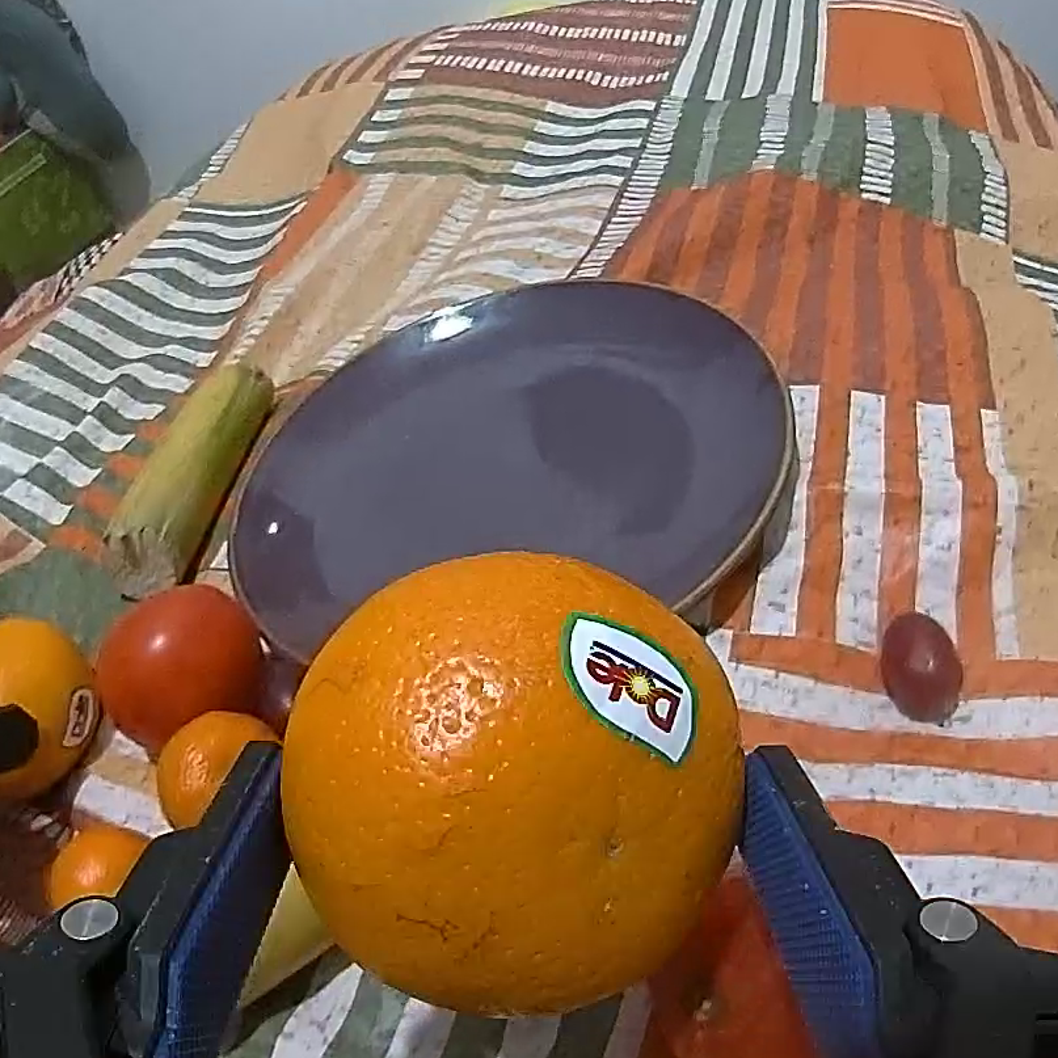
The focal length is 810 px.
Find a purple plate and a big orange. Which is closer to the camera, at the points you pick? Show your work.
Purple plate: pixel (597, 422), depth ≈ 28.1 cm
Big orange: pixel (509, 778), depth ≈ 9.2 cm
Compare the depths: 9.2 < 28.1
Closer: big orange
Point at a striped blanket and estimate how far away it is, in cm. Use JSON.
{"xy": [1033, 446], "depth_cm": 23.2}
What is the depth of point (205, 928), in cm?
7.6
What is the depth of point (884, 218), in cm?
36.0
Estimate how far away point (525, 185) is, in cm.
44.7
